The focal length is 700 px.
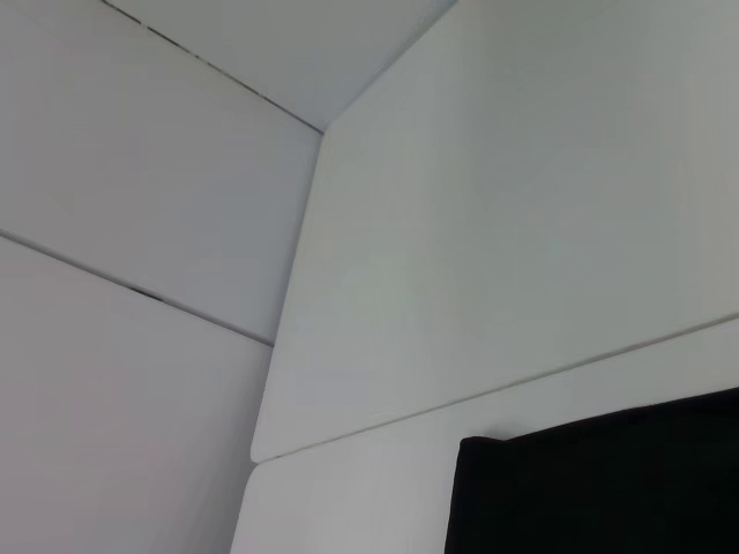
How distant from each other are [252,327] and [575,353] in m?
0.579

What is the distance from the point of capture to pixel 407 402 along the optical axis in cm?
66.4

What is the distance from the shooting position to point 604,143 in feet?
1.897

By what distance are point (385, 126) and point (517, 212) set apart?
0.375 metres

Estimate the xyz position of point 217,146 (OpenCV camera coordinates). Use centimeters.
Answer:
(-23.5, -19.7, 103.8)

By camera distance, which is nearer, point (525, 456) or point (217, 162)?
point (525, 456)

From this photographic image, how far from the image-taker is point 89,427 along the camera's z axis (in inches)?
32.49

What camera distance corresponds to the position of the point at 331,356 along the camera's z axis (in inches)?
32.63

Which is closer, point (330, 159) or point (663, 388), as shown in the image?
point (663, 388)

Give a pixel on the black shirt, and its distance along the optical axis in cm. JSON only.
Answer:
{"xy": [601, 486], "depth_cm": 44.8}

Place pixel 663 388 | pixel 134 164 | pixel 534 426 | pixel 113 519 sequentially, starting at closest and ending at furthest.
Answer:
pixel 663 388, pixel 534 426, pixel 113 519, pixel 134 164

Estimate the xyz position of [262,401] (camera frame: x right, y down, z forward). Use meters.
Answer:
(-0.153, 0.164, 0.942)

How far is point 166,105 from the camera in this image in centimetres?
100.2

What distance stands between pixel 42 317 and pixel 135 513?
255 mm

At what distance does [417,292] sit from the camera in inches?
28.58

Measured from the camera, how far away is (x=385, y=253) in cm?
81.9

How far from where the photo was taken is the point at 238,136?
1064mm

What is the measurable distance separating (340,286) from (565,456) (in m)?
0.455
